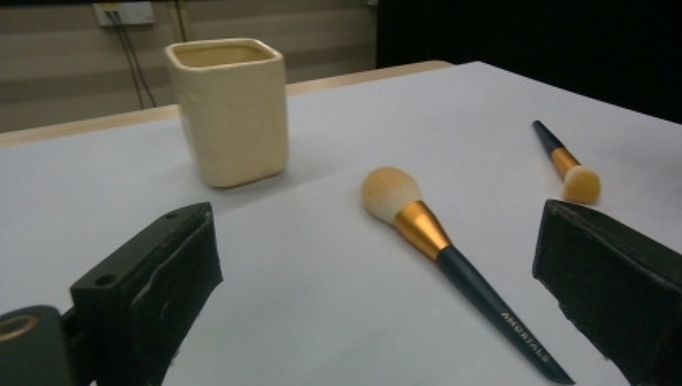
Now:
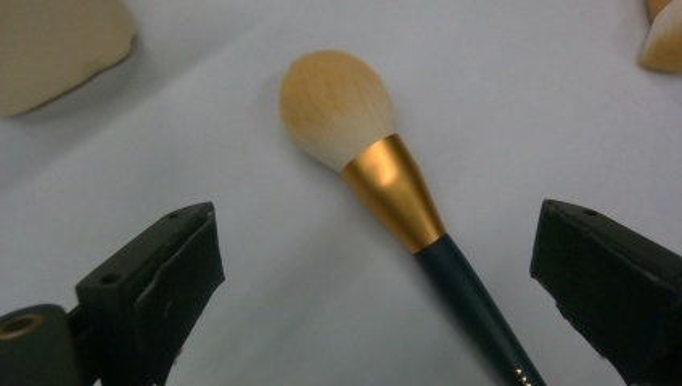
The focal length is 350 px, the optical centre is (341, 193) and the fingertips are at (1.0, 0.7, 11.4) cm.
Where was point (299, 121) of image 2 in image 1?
[373, 192]
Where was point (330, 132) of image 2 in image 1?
[389, 195]
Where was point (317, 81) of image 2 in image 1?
[383, 174]
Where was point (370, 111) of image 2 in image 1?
[410, 188]
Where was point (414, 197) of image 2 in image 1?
[433, 227]
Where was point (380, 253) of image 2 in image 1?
[412, 263]
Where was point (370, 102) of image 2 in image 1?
[410, 185]
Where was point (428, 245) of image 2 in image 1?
[442, 248]
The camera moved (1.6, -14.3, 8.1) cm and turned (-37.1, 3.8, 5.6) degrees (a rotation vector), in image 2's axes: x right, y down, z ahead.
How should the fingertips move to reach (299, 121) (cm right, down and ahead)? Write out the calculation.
In image 1: (373, 192)
Lens distortion: small
Without the rotation = (373, 192) rotated by (37.1, -3.8, -5.6) degrees = (340, -75)
Shift in y = -75 - 121 = -196 px
Pixels from centre = -75 - 193 = -268 px
Depth = (focal length * move down - pixels from centre * move ahead) / shift = (350 * (-14.3) - (-268) * 8.1) / (-196) = (-5005 - (-2170.8)) / (-196) = -2834.2 / (-196) = 14.5 cm
Right of the camera = (x - centre x) * depth / focal length = (299 - 341) * 14.5 / 350 = -1.7 cm
Down from the camera = (y - centre y) * depth / focal length = (121 - 193) * 14.5 / 350 = -3.0 cm
Offset = (right, down, depth) - fingertips = (-1.7, -3.0, 14.5) - (1.0, 0.7, 11.4) = (-2.7, -3.7, 3.1) cm
Between the fingers? no
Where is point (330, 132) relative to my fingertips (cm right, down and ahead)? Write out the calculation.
In image 1: (389, 195)
Lens distortion: small
Without the rotation = (389, 195) rotated by (37.1, -3.8, -5.6) degrees = (360, -72)
Shift in y = -72 - 132 = -204 px
Pixels from centre = -72 - 193 = -265 px
Depth = (focal length * move down - pixels from centre * move ahead) / shift = (350 * (-14.3) - (-265) * 8.1) / (-204) = (-5005 - (-2146.5)) / (-204) = -2858.5 / (-204) = 14.0 cm
Right of the camera = (x - centre x) * depth / focal length = (330 - 341) * 14.0 / 350 = -0.4 cm
Down from the camera = (y - centre y) * depth / focal length = (132 - 193) * 14.0 / 350 = -2.4 cm
Offset = (right, down, depth) - fingertips = (-0.4, -2.4, 14.0) - (1.0, 0.7, 11.4) = (-1.4, -3.1, 2.6) cm
Between the fingers? no
